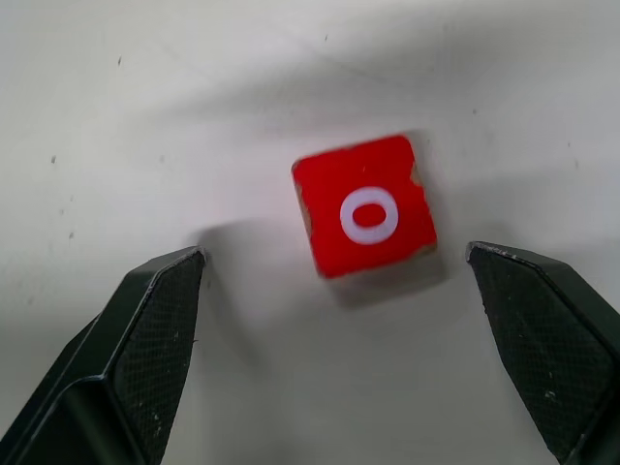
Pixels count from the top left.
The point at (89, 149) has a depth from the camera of 4.3in.
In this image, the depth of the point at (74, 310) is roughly 4.2in.
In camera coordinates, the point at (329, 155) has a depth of 3.8in.
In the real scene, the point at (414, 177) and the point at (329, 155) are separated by 0.9in, point to point.
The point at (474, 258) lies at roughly 3.6in from the camera.
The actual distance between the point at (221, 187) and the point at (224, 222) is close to 0.4in.
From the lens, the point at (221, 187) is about 4.2in away.
